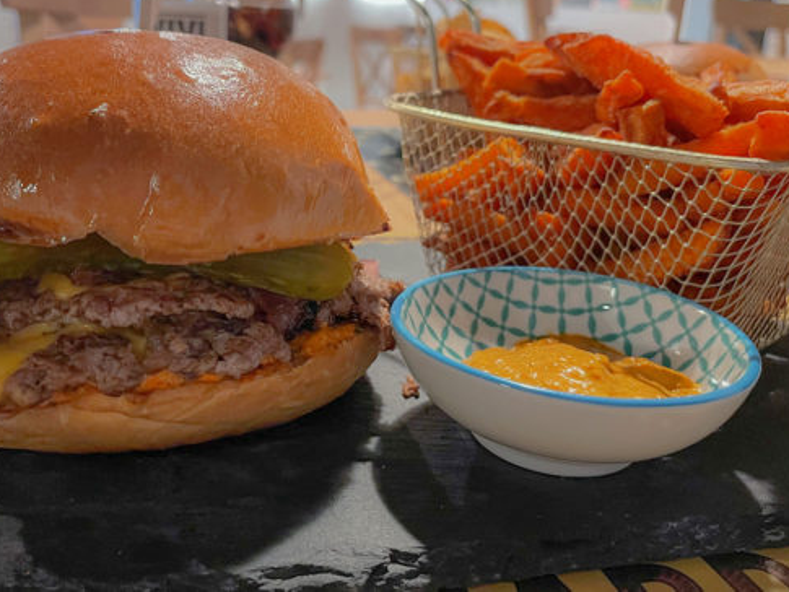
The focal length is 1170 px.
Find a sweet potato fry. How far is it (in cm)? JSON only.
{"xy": [648, 74], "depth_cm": 32.1}
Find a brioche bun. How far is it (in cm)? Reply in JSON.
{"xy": [134, 148], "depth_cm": 25.8}
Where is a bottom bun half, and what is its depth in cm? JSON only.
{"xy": [179, 409], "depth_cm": 26.9}
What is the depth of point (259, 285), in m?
0.281
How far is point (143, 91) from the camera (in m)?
0.265
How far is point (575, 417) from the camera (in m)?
0.253
